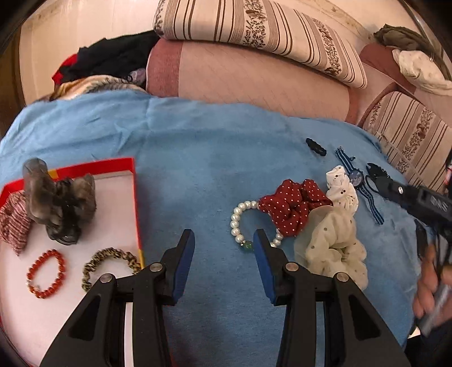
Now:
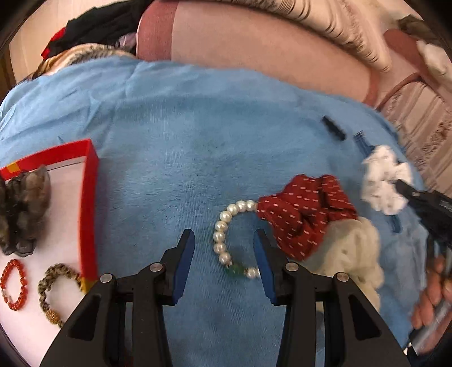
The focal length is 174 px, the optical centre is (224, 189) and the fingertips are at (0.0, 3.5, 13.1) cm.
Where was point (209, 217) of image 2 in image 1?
[226, 212]
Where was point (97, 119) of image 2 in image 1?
[129, 144]
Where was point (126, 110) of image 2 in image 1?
[154, 139]
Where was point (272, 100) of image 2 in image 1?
[265, 130]
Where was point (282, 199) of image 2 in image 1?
[275, 196]
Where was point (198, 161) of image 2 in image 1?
[215, 175]
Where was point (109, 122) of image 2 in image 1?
[140, 147]
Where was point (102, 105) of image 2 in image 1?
[133, 133]
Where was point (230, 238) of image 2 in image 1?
[242, 225]
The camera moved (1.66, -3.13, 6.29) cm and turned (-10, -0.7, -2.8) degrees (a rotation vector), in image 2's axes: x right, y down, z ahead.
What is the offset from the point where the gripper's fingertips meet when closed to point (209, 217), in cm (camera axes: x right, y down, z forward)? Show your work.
Match in image 1: (226, 212)
Lens distortion: small
With the camera's turn undone = (226, 212) rotated by (10, 0.7, 2.8) degrees = (228, 182)
Shift in y = 182 − 217 = -35 px
Pixels from centre = 182 − 189 = -7 px
Depth = (focal length × move down − pixels from centre × move ahead) ÷ shift = (174 × (-3.13) − (-7) × 6.29) ÷ (-35) = (-544.62 − (-44.03)) ÷ (-35) = -500.59 ÷ (-35) = 14.3 cm
Right of the camera = (x − centre x) × depth ÷ focal length = (209 − 224) × 14.3 ÷ 174 = -1.2 cm
Down from the camera = (y − centre y) × depth ÷ focal length = (217 − 189) × 14.3 ÷ 174 = 2.3 cm
Offset = (right, down, depth) − fingertips = (-1.2, 2.3, 14.3) − (0.0, 3.5, 13.1) = (-1.2, -1.2, 1.2) cm
Would closing now pinch that exact spot? no
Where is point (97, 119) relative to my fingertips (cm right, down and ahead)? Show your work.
Match in image 1: (129, 144)
Lens distortion: too large to triangulate
Depth ≈ 16.2 cm
Right of the camera ≈ -16.1 cm
Down from the camera ≈ -8.8 cm
Offset = (right, down, depth) − fingertips = (-16.1, -8.8, 16.2) − (0.0, 3.5, 13.1) = (-16.1, -12.3, 3.1) cm
Would closing now pinch that exact spot? no
